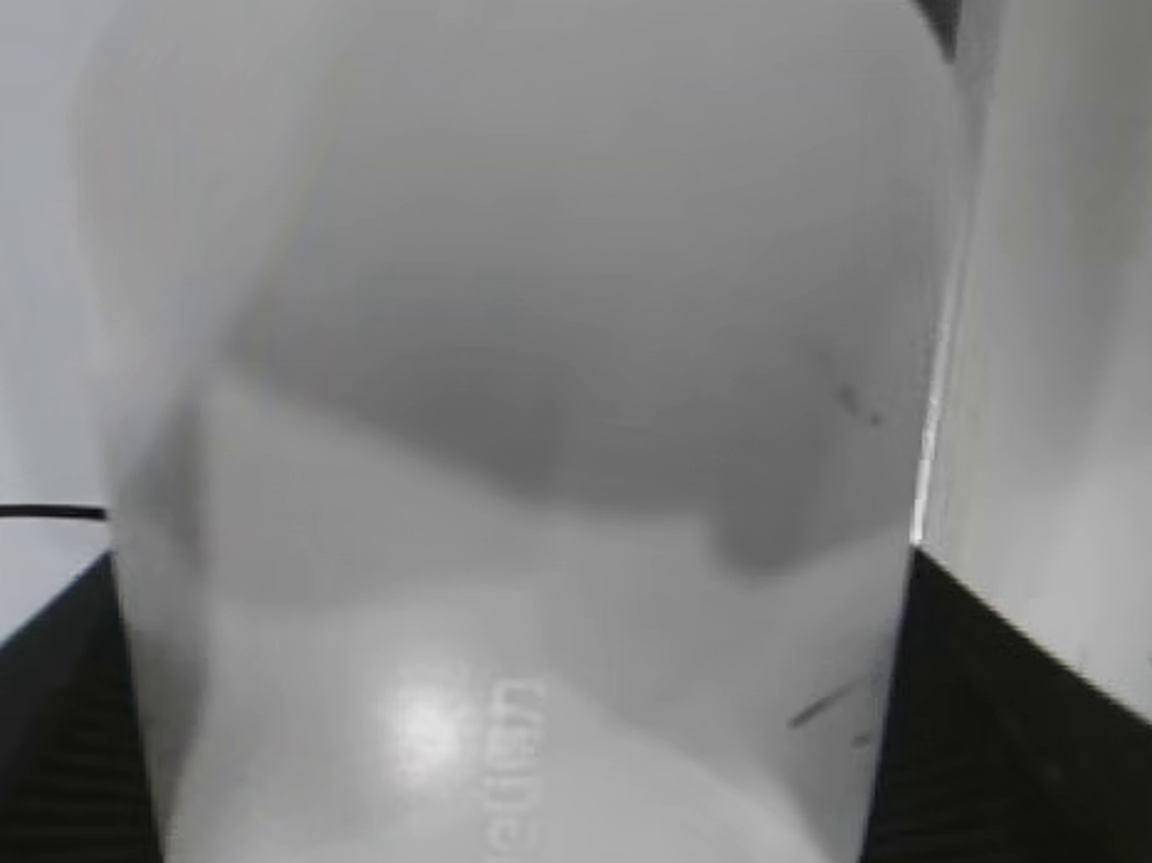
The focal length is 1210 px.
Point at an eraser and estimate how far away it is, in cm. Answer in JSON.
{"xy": [515, 406], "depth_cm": 8.6}
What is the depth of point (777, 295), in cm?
8.3
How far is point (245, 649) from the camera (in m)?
0.095
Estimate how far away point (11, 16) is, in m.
0.138
